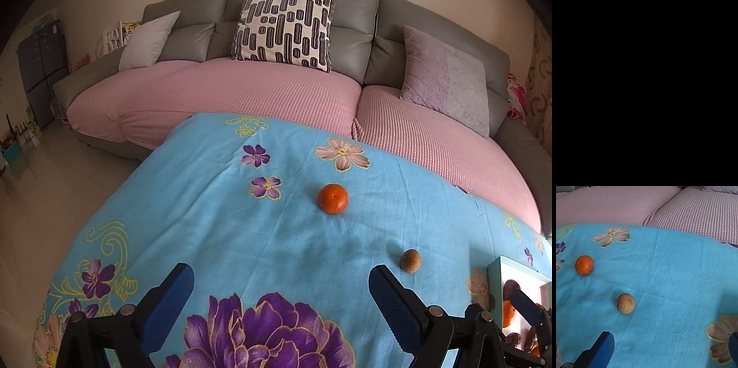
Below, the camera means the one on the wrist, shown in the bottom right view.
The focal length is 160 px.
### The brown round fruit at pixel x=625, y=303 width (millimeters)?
Roughly 24 mm.

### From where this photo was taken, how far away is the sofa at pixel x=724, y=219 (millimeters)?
Roughly 386 mm.

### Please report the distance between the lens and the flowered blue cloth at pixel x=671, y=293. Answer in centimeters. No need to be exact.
Roughly 23 cm.

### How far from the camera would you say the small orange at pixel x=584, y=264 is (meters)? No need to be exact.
Roughly 0.24 m.

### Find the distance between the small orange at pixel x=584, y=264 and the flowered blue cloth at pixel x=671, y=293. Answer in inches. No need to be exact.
Roughly 6 in.

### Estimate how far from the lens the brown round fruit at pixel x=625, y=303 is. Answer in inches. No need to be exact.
Roughly 8 in.

